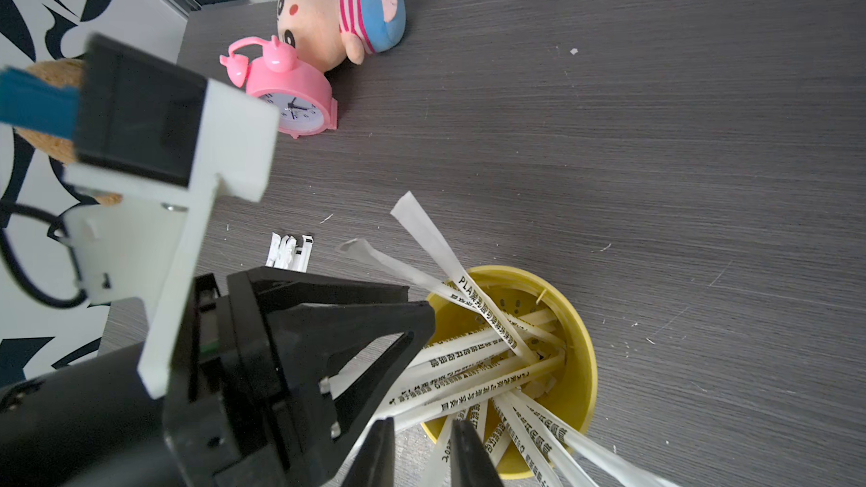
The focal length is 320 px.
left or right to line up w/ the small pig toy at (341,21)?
Left
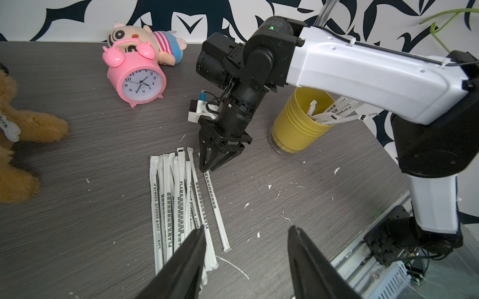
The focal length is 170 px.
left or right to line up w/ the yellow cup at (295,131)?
Right
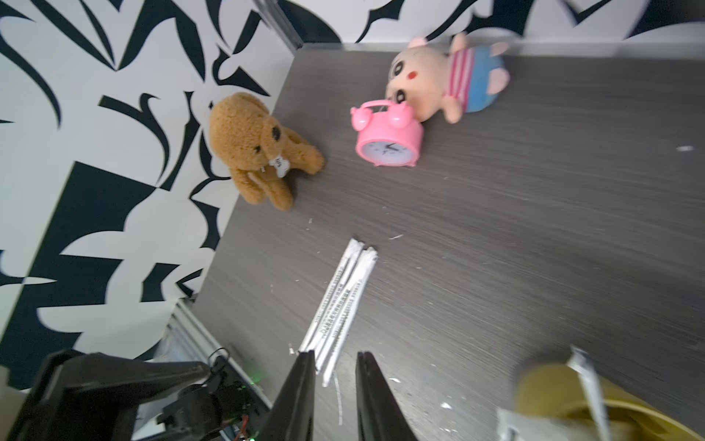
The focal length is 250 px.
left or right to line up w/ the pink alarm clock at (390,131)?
Right
